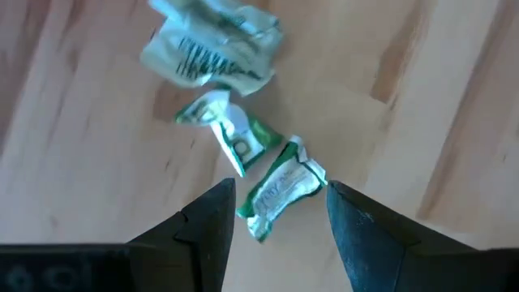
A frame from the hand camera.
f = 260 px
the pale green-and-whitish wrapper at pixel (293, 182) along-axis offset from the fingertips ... 24 millimeters
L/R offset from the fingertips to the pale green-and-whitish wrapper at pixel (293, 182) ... right: 6 millimeters
